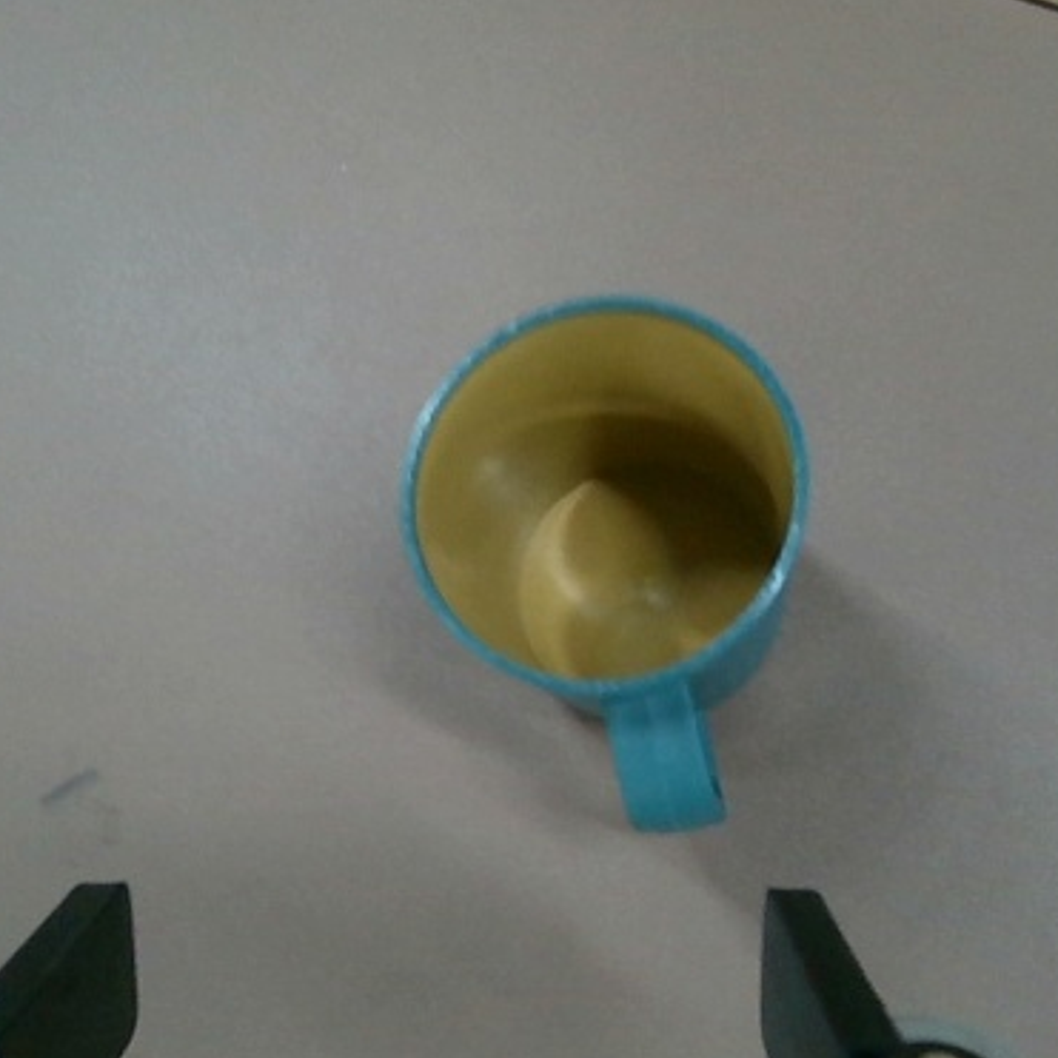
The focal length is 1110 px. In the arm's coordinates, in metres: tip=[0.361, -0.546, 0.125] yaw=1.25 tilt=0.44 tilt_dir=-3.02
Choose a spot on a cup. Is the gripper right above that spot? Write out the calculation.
Cup: pixel (605, 489)
Spot straight below the gripper: (585, 924)
Gap right in the image ≈ 0.011 m
Gap up in the image ≈ 0.118 m
Image right, in the arm's axes = (cos(yaw), sin(yaw)) = (cos(1.25), sin(1.25)) = (0.315, 0.949)
Image up, in the arm's axes = (-sin(yaw), cos(yaw)) = (-0.949, 0.315)
Move = gap right · image right + gap up · image up = 0.011 · (0.315, 0.949) + 0.118 · (-0.949, 0.315) = (-0.109, 0.048) m
Goal = tip + move = (0.361, -0.546) + (-0.109, 0.048) = (0.252, -0.498) m
Length of the move = √((-0.109)² + 0.048²) = 0.119 m
Lined up (within 0.02 m)? 0.119 ≥ 0.02, so no
